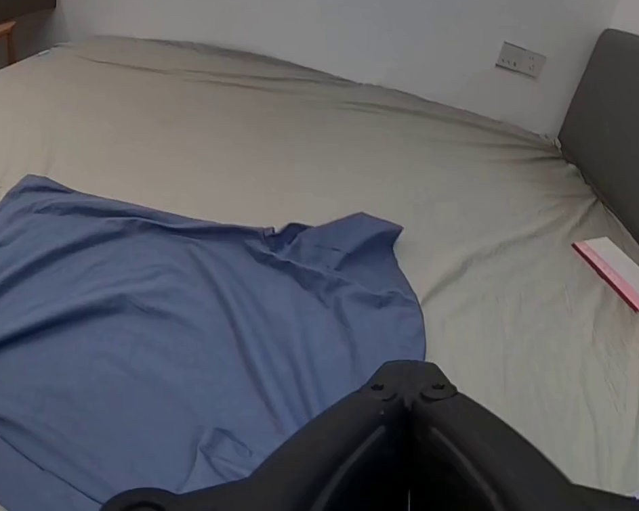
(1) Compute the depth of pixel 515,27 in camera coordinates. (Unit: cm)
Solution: 104.4cm
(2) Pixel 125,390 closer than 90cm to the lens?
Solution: Yes
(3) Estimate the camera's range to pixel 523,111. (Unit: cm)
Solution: 123.0cm
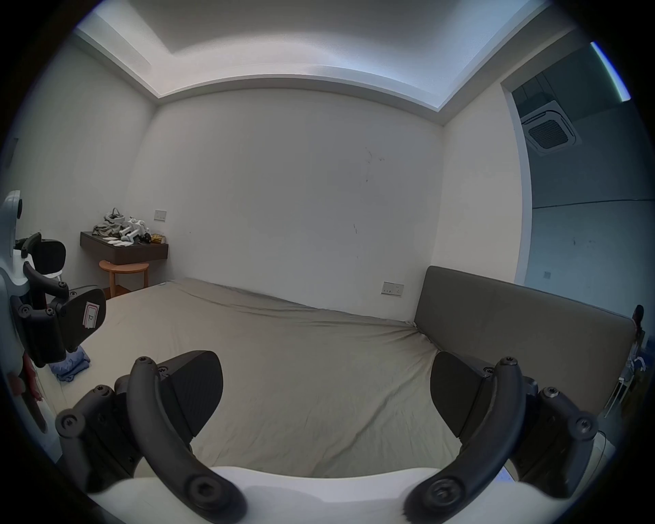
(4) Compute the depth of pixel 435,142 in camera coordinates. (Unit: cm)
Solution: 136.4cm
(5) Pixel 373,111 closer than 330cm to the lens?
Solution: Yes
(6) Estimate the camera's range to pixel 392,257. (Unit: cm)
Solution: 145.2cm
